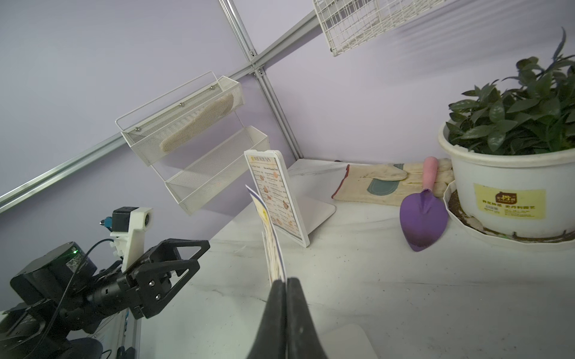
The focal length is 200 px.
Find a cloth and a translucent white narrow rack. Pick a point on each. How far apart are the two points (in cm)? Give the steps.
Cloth: pixel (370, 183), depth: about 51.2 cm
Translucent white narrow rack: pixel (218, 161), depth: about 70.4 cm
Gap across the image: about 45.2 cm
Depth gap = 70.4 - 51.2 = 19.2 cm
Total distance = sqrt(gap across the image^2 + depth gap^2) = sqrt(45.2^2 + 19.2^2) = 49.1 cm
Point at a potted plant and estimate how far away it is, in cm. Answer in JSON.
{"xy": [508, 135], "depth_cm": 22.6}
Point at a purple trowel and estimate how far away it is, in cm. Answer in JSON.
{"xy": [424, 216], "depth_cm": 35.2}
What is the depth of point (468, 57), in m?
0.341
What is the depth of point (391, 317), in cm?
28.6
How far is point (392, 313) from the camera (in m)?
0.289
